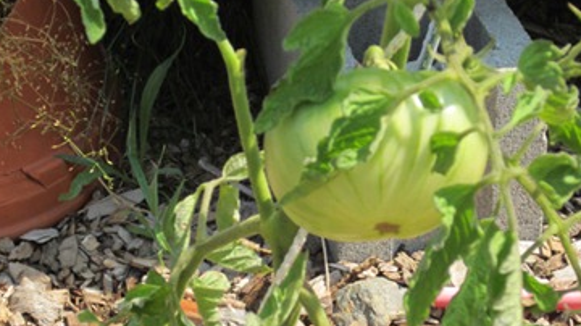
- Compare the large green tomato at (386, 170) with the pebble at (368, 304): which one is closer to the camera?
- the large green tomato
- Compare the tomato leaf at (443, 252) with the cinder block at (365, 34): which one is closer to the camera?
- the tomato leaf
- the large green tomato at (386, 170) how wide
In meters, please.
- around 0.082 meters
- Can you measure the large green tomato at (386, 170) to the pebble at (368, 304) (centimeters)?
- around 77.7 centimeters
